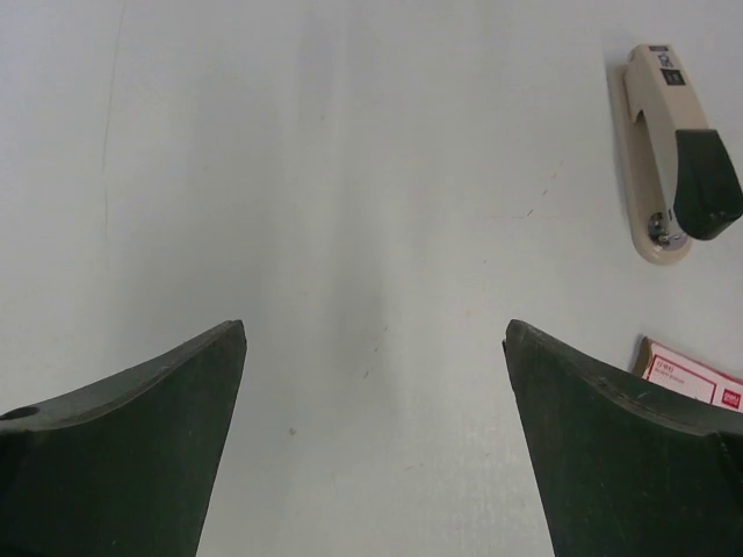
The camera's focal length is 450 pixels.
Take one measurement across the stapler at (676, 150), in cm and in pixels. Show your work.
Physical size: about 14.0 cm
Edge pixels: (660, 44), (691, 243)
Size in pixels = sqrt((691 - 660)^2 + (243 - 44)^2) = 201 px
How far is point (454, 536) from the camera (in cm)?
26.0
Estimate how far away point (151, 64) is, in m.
0.336
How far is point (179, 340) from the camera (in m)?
0.287
